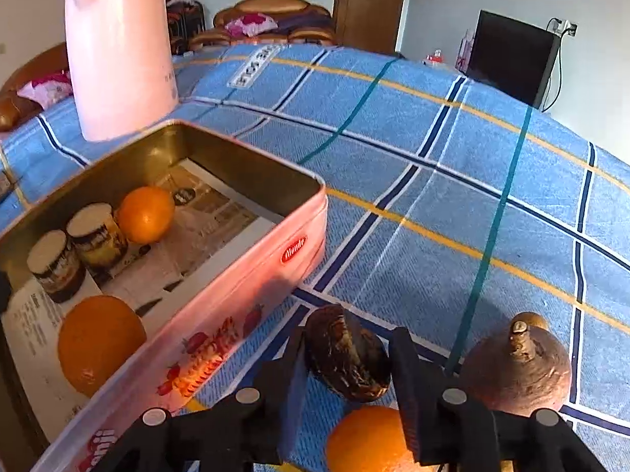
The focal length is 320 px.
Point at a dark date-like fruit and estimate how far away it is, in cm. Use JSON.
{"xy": [348, 358], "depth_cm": 9.8}
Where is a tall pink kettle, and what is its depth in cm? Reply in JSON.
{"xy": [123, 79], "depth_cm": 23.0}
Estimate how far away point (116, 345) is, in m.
0.094
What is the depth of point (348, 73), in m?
0.293
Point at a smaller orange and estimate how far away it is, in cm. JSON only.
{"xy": [145, 210], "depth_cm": 15.2}
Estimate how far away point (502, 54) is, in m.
1.296
